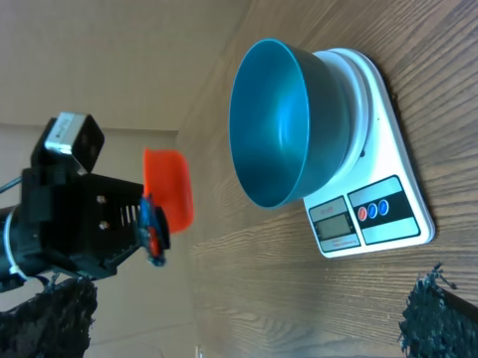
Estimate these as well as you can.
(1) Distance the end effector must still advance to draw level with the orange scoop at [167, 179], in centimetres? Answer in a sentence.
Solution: The axial distance from the jaws to the orange scoop at [167, 179] is 12.5 centimetres.
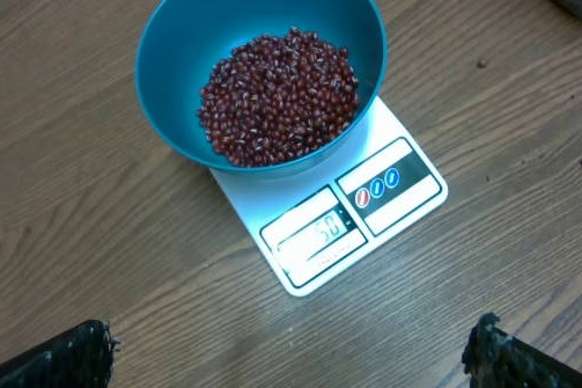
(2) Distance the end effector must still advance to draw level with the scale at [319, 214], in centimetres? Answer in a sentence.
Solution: The axial distance from the jaws to the scale at [319, 214] is 19.6 centimetres.
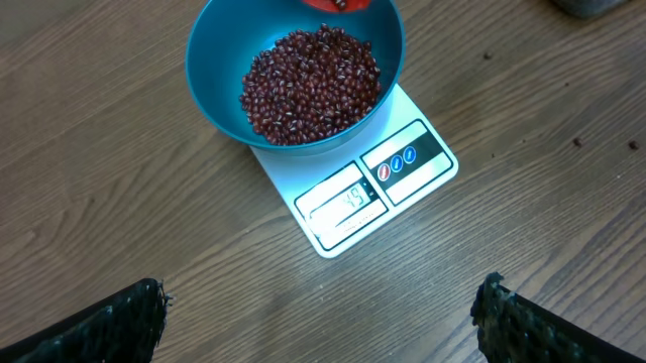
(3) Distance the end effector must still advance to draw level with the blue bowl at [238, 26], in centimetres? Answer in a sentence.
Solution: The axial distance from the jaws to the blue bowl at [238, 26] is 25.4 centimetres.
